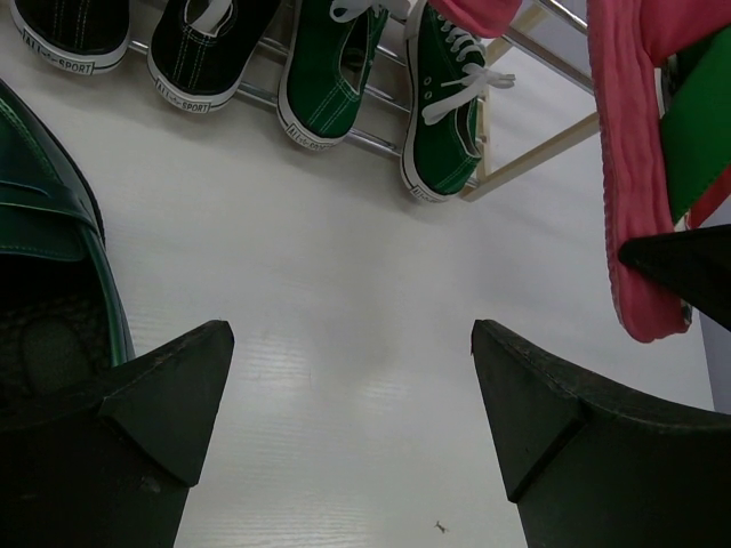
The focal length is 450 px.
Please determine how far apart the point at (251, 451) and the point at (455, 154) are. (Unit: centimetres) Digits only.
29.1
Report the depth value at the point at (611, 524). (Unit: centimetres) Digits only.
7.0
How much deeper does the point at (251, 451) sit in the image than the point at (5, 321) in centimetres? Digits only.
8.4
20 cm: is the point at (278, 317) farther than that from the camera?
yes
